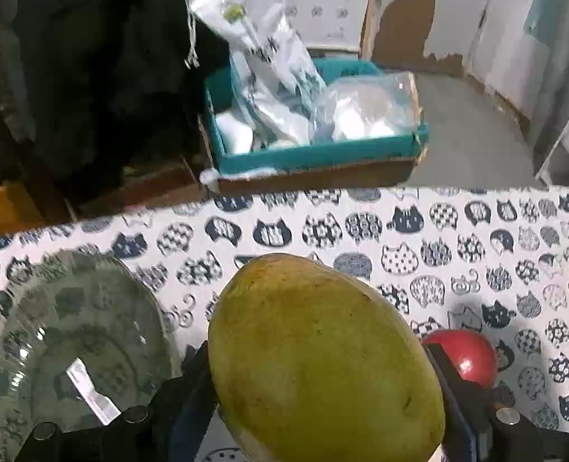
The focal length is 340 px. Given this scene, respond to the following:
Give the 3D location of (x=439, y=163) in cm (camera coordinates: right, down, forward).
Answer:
(52.4, -24.0, 107.4)

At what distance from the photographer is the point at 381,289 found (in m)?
0.33

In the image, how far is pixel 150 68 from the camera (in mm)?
499

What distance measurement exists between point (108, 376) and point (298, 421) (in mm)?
267

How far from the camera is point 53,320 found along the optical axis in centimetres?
28.9

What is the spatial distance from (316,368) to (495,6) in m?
1.98

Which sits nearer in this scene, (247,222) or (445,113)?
(247,222)

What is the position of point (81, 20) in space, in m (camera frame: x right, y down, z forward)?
(-0.287, -0.293, 0.346)

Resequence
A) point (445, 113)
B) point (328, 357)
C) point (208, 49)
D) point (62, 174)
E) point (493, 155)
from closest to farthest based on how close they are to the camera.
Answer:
point (328, 357) → point (62, 174) → point (208, 49) → point (493, 155) → point (445, 113)

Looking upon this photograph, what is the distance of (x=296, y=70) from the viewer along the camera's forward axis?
1.895 feet

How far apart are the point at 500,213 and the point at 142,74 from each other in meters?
0.59

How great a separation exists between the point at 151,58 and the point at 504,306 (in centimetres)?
61.8

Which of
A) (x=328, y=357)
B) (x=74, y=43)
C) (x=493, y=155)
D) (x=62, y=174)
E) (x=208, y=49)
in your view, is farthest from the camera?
(x=493, y=155)

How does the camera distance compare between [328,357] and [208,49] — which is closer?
[328,357]

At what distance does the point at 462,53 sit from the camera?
152.3 cm

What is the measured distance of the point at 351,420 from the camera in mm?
62

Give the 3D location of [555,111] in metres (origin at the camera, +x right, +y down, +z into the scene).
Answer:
(1.147, -0.553, 1.072)

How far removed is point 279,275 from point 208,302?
0.21 m

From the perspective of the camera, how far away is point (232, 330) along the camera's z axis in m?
0.08

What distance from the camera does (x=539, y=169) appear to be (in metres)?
1.12

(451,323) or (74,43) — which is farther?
(74,43)

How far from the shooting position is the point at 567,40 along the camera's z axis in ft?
2.87

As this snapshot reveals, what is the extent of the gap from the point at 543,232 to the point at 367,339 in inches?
18.26
